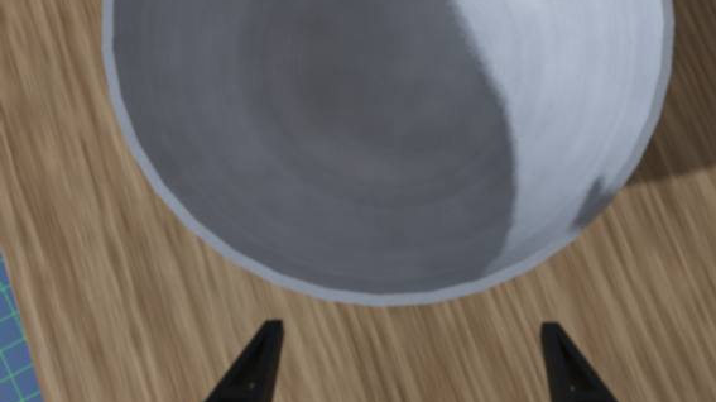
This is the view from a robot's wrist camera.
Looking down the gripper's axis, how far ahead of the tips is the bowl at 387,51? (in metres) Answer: 0.124 m more.
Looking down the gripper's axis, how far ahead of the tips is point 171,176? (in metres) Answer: 0.053 m more.
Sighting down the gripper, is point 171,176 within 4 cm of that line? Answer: no
